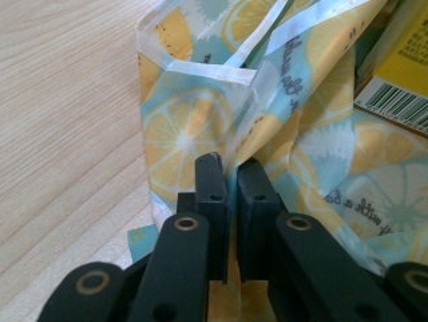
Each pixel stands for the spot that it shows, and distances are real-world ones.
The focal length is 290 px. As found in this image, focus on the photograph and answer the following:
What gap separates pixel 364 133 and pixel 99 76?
129 mm

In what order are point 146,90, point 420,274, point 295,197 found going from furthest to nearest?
point 146,90, point 295,197, point 420,274

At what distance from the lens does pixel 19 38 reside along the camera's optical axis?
0.511 feet

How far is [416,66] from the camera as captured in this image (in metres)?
0.108

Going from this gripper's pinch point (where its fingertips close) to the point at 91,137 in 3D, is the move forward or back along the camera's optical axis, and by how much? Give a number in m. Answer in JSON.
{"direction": "forward", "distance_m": 0.020}

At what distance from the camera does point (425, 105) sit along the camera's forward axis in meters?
0.119

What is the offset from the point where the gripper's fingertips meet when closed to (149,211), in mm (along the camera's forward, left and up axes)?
(4, 28, -13)

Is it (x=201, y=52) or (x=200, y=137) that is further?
(x=201, y=52)

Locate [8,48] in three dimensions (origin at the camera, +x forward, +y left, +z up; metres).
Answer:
(0.153, 0.114, 0.062)

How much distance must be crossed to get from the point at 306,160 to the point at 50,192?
0.110 metres

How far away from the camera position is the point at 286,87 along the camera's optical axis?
0.308 ft

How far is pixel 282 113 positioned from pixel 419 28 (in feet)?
0.175

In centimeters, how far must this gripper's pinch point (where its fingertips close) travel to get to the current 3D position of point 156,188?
2.5

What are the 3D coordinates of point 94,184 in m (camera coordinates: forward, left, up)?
(0.125, 0.053, -0.010)

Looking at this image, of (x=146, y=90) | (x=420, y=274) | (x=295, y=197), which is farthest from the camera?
(x=146, y=90)

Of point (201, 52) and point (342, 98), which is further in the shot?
point (201, 52)

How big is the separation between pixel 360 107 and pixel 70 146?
0.133m

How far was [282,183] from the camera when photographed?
4.16 inches

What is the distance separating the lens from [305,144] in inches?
4.57

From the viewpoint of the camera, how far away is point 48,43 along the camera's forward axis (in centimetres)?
15.4

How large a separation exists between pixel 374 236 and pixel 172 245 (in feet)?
0.247

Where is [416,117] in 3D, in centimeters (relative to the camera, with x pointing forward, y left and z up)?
(12.6, -8.4, 1.8)

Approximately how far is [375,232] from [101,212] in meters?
0.105

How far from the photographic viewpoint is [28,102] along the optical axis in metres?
0.140

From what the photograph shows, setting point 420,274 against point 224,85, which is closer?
point 420,274

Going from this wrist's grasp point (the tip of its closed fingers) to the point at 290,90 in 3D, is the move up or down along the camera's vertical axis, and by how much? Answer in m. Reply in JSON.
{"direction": "up", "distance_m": 0.029}

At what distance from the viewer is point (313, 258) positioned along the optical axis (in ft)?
0.197
